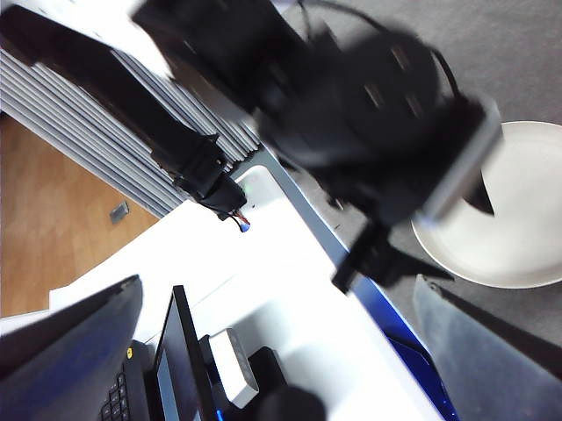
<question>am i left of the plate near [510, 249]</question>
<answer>Yes.</answer>
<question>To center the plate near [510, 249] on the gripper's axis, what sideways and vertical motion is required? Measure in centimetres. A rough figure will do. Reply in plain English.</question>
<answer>To line the gripper up with the plate near [510, 249] in its own frame, it should move 23 centimetres to the right and 11 centimetres down.</answer>
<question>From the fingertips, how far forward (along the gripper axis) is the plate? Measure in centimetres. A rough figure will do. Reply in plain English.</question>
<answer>The remaining forward travel before the fingers are even with the plate is 25 centimetres.</answer>
